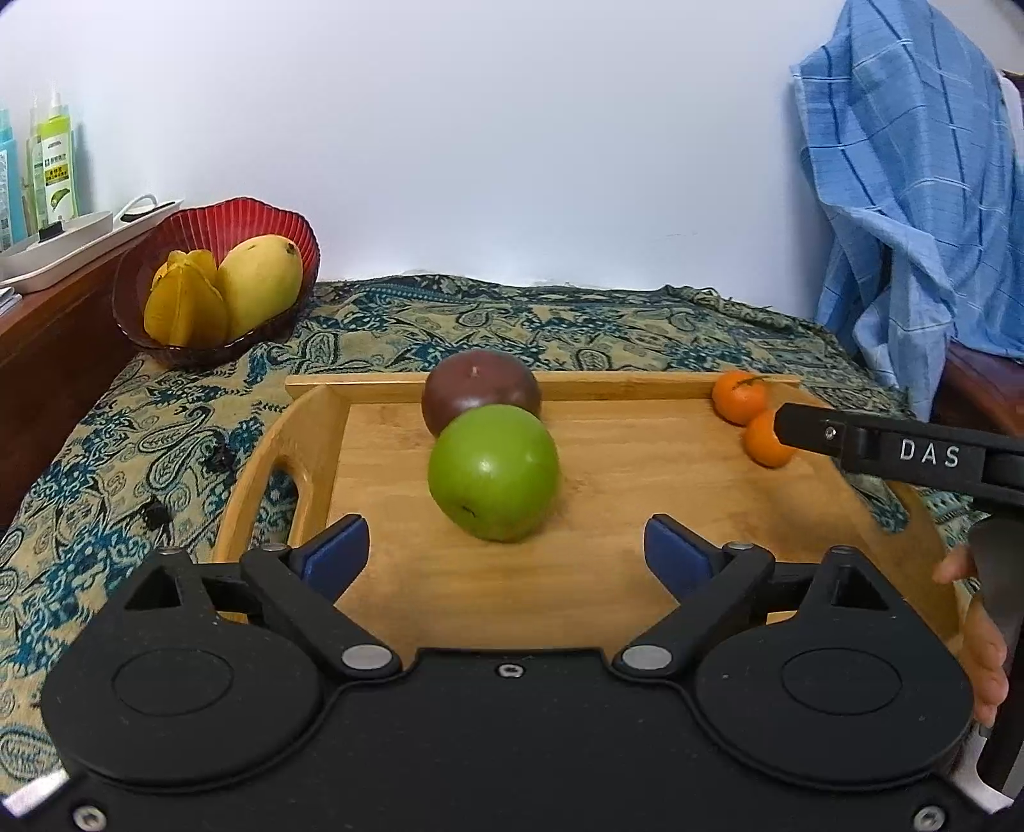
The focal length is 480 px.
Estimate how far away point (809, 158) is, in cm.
51.4
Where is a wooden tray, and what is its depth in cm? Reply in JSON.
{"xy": [645, 446], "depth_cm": 27.9}
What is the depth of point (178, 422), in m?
0.281
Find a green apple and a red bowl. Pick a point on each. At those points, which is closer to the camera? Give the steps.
Green apple: pixel (492, 472), depth: about 18.7 cm
Red bowl: pixel (218, 226), depth: about 43.6 cm
Depths: 18.7 < 43.6
Answer: green apple
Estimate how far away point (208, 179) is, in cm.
49.9
